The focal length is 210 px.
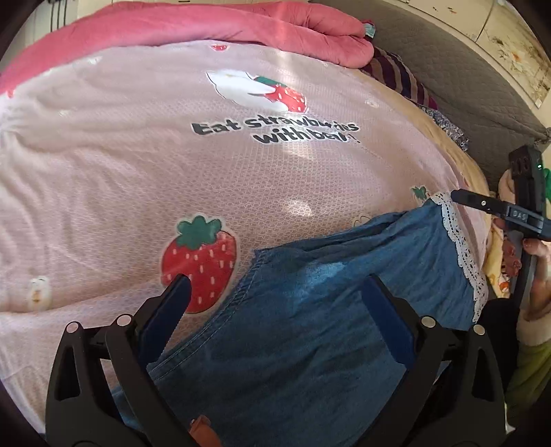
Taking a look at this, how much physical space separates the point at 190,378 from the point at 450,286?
277 millimetres

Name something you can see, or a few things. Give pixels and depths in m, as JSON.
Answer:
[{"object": "bed", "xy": [137, 171], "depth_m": 0.156}, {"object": "pants", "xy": [343, 285], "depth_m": 0.143}]

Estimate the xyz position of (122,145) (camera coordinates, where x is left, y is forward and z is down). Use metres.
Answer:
(0.154, 0.163, -0.074)

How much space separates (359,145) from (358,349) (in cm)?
26.8

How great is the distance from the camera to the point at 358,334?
0.129 meters

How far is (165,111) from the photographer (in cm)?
20.4

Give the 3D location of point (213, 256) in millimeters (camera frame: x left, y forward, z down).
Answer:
(44, 145, 26)

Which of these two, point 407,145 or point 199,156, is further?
point 407,145

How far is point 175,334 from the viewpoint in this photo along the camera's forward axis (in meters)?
0.109

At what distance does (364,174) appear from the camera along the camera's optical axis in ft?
0.811

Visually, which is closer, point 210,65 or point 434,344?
point 434,344

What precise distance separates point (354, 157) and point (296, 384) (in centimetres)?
26.1

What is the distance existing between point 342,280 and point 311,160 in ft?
0.455

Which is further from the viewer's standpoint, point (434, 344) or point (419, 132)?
point (419, 132)

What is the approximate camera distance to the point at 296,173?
0.685ft

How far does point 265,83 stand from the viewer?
0.959 ft

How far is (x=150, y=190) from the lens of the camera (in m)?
0.153

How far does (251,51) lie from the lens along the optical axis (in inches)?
14.91
